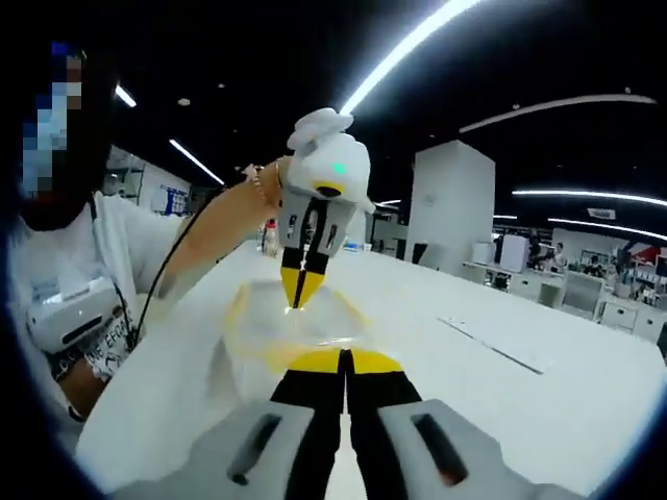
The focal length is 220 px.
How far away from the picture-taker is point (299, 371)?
0.084 m

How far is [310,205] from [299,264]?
6.2 centimetres

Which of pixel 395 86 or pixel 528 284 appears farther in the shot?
pixel 395 86

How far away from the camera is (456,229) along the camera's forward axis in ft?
9.240

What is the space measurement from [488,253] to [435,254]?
0.946 meters

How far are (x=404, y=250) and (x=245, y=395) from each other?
3.823 m

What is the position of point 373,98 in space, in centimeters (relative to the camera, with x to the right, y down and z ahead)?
(38.2, -208.8, 240.9)

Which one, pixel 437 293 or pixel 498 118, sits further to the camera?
pixel 498 118

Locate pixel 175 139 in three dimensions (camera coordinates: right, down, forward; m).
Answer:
(-4.347, -2.948, 3.806)

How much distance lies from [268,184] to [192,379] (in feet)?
0.801

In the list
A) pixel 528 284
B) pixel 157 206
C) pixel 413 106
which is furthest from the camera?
pixel 157 206

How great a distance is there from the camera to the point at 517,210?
13.860 feet

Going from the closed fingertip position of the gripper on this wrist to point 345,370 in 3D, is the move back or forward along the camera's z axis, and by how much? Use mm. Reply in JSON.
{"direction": "back", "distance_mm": 32}

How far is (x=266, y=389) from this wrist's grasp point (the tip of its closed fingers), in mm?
149

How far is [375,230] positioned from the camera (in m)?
5.530

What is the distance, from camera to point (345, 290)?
65.9 centimetres

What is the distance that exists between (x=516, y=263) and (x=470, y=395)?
241.3cm

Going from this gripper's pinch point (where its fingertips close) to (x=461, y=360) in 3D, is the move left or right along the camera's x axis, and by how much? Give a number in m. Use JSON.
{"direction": "right", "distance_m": 0.175}

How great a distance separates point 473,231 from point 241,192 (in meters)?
3.375

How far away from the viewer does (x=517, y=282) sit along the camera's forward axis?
1770mm

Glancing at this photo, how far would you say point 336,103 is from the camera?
2690 mm

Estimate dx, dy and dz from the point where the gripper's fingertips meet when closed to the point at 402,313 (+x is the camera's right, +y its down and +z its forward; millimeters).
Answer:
(127, 87, 377)

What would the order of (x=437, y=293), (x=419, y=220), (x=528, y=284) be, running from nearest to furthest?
(x=437, y=293)
(x=528, y=284)
(x=419, y=220)

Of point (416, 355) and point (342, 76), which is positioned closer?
point (416, 355)

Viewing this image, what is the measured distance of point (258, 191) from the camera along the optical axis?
9.63 inches

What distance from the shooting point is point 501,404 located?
0.560 ft

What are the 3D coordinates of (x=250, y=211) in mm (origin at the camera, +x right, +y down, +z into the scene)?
(-118, -52, 254)
